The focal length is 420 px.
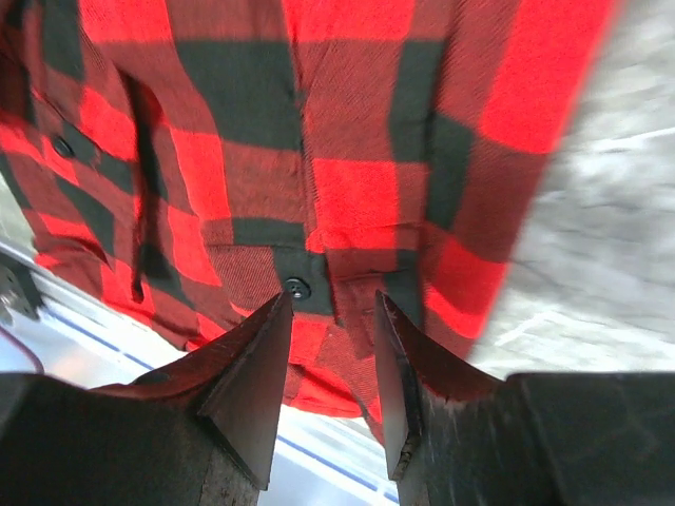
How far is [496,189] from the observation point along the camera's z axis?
4.99 inches

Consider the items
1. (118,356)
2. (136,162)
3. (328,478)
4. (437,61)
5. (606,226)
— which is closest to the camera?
(437,61)

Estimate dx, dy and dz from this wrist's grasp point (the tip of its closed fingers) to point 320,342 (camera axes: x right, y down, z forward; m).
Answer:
(-0.008, 0.027, 0.058)

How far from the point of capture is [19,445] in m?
0.03

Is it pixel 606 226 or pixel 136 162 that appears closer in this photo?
pixel 606 226

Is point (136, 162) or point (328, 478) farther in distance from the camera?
point (328, 478)

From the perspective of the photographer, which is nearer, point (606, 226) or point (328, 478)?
point (606, 226)

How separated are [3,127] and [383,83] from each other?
0.21 m

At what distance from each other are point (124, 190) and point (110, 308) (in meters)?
0.16

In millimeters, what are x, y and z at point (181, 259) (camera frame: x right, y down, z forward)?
(-85, 5, 215)

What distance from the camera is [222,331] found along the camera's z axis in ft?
0.77

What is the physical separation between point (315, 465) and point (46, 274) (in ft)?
0.85

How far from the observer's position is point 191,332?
10.09 inches

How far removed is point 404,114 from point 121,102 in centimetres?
11.1

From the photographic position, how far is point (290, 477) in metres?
0.35

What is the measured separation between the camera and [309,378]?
229 mm

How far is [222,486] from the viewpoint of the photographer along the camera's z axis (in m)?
0.07

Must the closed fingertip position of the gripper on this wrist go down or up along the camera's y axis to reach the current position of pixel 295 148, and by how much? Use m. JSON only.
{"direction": "up", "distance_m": 0.054}

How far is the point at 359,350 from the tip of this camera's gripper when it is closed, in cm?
5.6

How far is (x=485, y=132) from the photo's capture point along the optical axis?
11.5 centimetres

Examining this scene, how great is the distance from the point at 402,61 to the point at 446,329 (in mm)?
109

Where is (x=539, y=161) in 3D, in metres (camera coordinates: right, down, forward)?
(0.054, -0.025, 0.115)

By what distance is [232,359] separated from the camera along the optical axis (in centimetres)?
8.6

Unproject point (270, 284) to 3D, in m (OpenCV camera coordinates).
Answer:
(-0.035, 0.015, 0.191)

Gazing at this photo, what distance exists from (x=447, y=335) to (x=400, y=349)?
9.1cm

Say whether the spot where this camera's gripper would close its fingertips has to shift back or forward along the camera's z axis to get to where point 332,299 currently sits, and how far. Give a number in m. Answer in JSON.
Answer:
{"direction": "forward", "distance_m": 0.034}

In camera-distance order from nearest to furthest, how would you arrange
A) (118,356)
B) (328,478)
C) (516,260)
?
(516,260) → (328,478) → (118,356)
